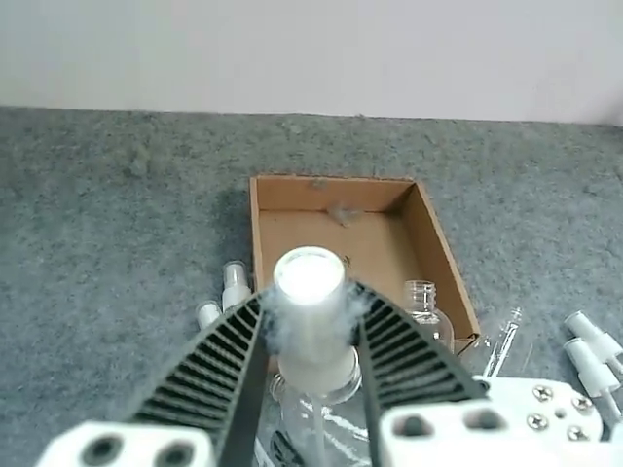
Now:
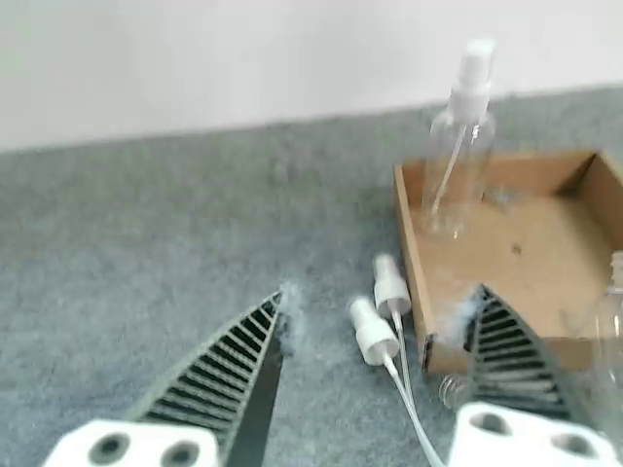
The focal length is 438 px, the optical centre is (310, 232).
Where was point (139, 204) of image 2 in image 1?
out of view
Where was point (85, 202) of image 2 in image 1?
out of view
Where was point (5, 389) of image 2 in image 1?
out of view
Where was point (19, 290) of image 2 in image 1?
out of view
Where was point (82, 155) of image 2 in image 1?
out of view
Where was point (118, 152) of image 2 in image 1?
out of view
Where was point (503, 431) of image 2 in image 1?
on the gripper
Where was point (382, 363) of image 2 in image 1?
hidden
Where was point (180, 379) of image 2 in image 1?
on the gripper
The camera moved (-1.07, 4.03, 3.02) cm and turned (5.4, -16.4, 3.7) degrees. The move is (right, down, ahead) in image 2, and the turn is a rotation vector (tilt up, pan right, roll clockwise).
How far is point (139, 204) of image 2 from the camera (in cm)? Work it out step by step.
Same point in image 1: out of view, so can't triangulate
Estimated depth: about 39.2 cm
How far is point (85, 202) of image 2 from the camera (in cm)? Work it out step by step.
Same point in image 1: out of view, so can't triangulate
Estimated depth: about 40.2 cm
